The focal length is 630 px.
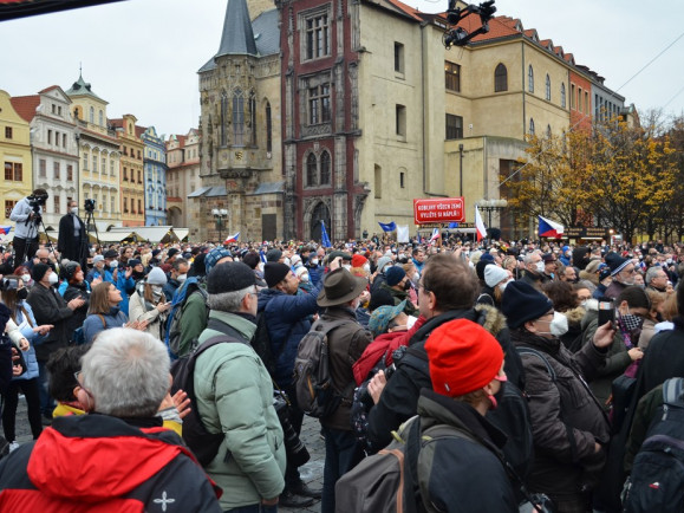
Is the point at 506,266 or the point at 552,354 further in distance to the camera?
the point at 506,266

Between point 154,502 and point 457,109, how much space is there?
56.0 meters

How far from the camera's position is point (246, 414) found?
330 centimetres

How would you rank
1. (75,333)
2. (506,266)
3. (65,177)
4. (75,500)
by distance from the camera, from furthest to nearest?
(65,177), (506,266), (75,333), (75,500)

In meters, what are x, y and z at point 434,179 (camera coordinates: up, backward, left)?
(6.10, -49.87, -7.25)

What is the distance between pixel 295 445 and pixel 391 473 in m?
2.44

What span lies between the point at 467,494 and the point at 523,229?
52.9 meters

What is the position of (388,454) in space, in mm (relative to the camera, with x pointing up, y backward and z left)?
(-788, -2518, -183)

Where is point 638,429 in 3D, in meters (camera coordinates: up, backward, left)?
(-0.91, -3.34, -1.55)

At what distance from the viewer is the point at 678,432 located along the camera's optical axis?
286 cm

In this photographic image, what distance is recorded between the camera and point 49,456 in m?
1.98

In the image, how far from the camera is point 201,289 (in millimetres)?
5753

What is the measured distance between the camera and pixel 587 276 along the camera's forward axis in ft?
30.6

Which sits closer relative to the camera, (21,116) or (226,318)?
(226,318)

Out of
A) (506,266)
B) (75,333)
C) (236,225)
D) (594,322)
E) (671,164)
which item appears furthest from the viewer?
(236,225)

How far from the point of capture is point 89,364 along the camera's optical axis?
2341 mm

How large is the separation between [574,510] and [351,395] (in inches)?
64.7

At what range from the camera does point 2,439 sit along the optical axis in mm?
4248

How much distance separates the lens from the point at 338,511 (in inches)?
100

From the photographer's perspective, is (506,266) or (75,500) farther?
(506,266)

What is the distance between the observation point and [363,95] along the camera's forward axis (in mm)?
45007

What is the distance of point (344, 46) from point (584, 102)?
122 ft

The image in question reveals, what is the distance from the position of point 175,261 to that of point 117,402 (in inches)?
282
